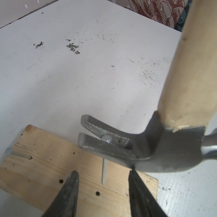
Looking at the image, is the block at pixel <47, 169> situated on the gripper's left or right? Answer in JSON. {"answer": "left"}
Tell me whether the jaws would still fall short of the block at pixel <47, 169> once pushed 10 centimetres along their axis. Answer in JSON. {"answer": false}
